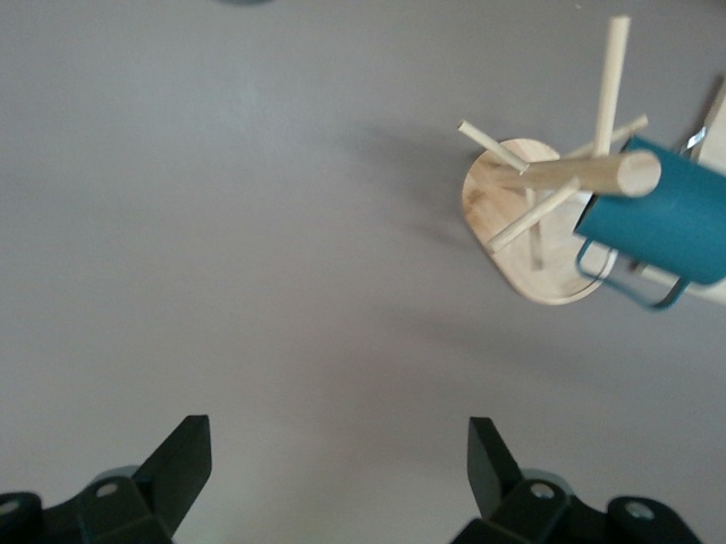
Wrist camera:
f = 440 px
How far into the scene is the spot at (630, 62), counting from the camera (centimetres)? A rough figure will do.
about 49 cm
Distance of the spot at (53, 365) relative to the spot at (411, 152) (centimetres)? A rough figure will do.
about 55 cm
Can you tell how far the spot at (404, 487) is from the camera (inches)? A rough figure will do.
about 24 in
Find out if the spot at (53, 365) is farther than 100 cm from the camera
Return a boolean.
false
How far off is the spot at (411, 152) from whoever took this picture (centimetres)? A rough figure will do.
about 52 cm
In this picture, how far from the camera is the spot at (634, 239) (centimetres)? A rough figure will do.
about 29 cm
